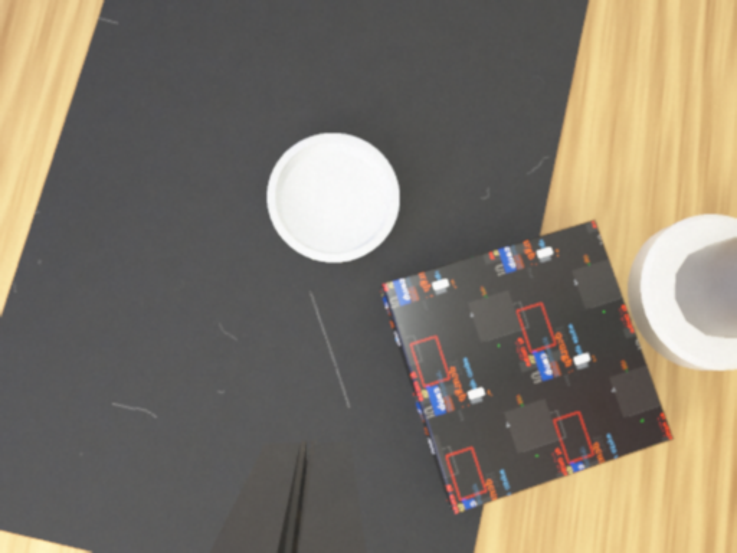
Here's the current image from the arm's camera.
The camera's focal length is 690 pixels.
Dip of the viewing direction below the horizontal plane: 81 degrees
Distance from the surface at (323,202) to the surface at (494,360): 133 millimetres
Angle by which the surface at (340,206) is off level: 0 degrees
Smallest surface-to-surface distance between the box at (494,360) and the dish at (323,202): 20 millimetres
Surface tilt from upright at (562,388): 90 degrees
